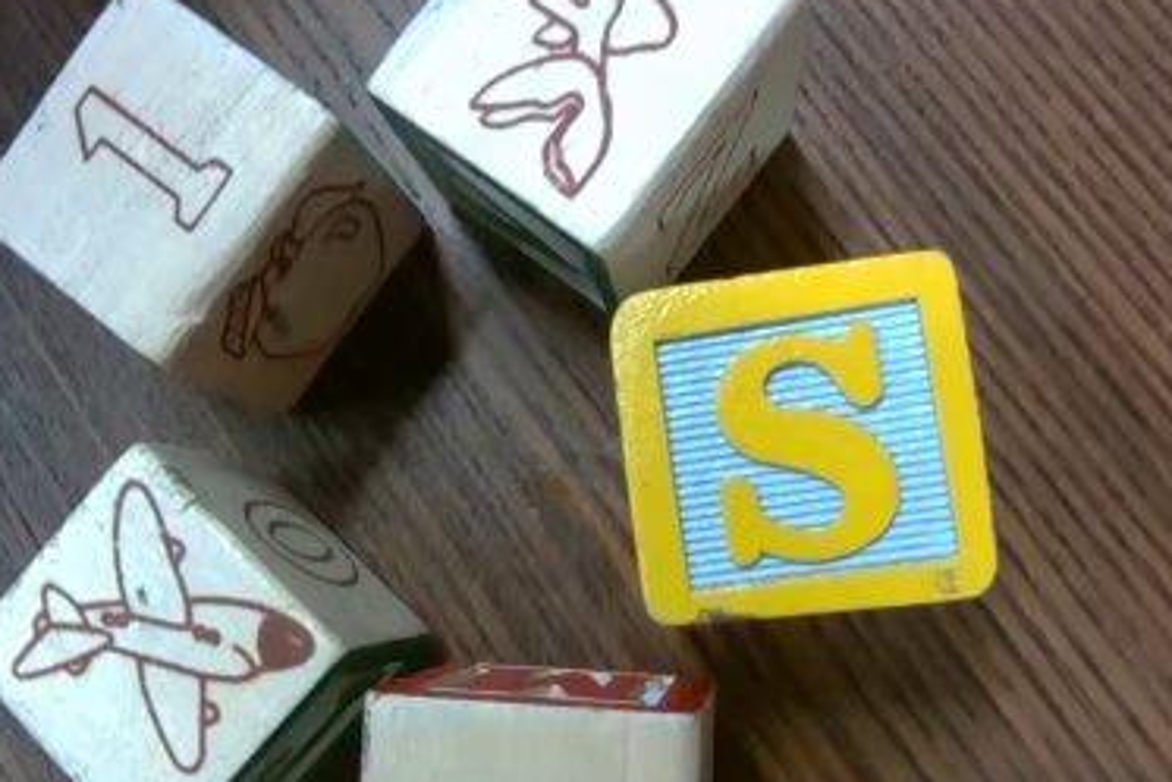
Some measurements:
Q: Ignore everything else; how wide is the yellow-topped cube at <790, 372> in cm?
A: ~2.9 centimeters
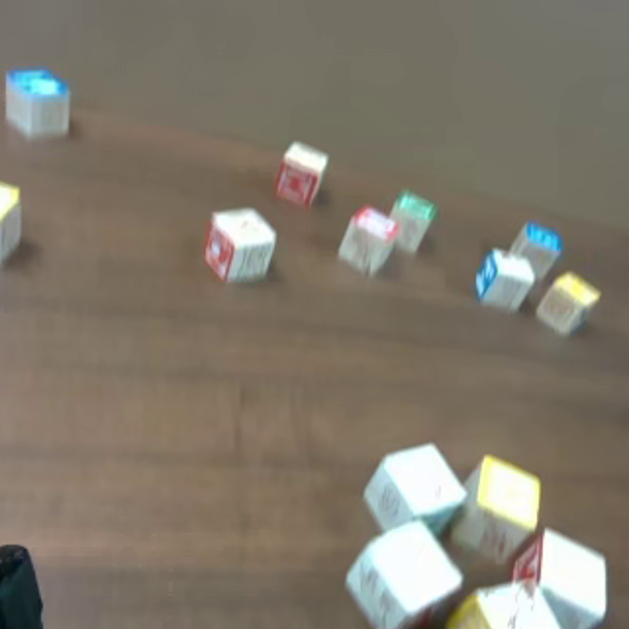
Q: Ignore everything else; how wide is the blue-topped cube at <40, 96> in cm?
A: ~4.3 centimeters
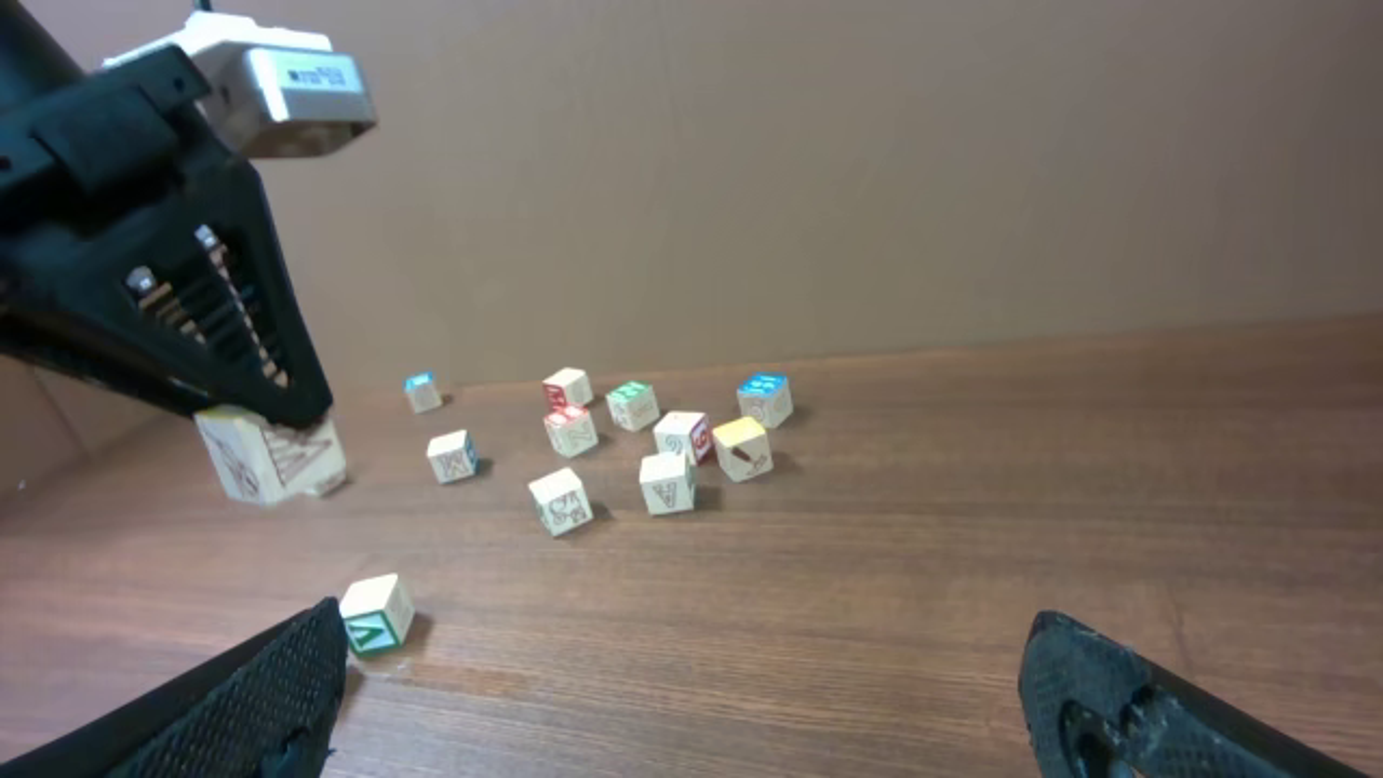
Q: Ignore everything else; how wide is the airplane cube at <664, 467> in cm?
A: ~3.5 centimeters
